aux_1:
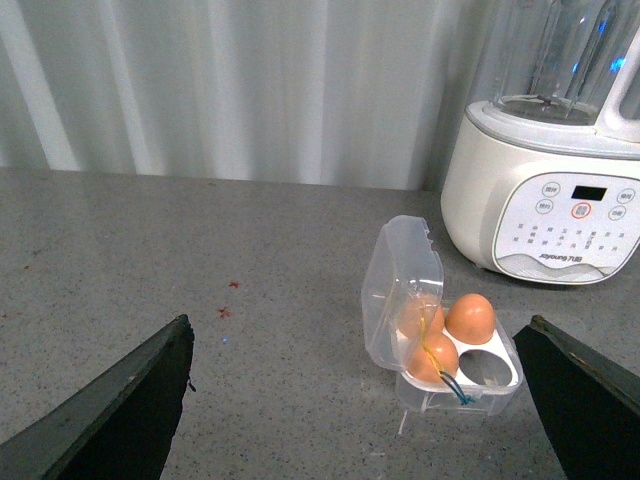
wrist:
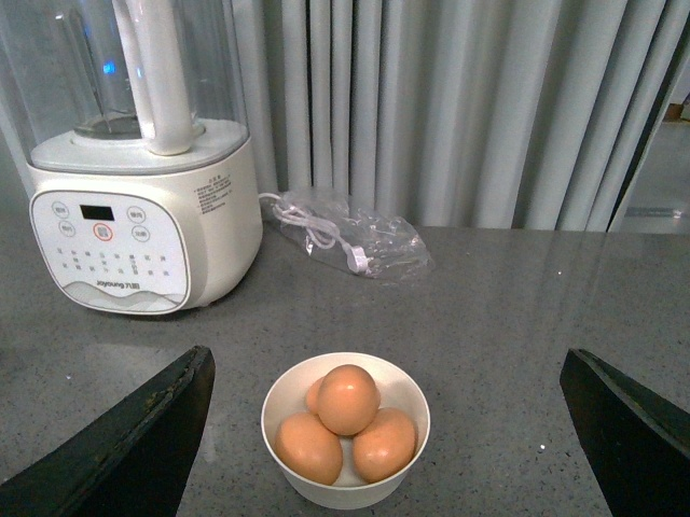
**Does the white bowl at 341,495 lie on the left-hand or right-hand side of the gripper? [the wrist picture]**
left

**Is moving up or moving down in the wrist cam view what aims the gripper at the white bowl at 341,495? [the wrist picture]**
down

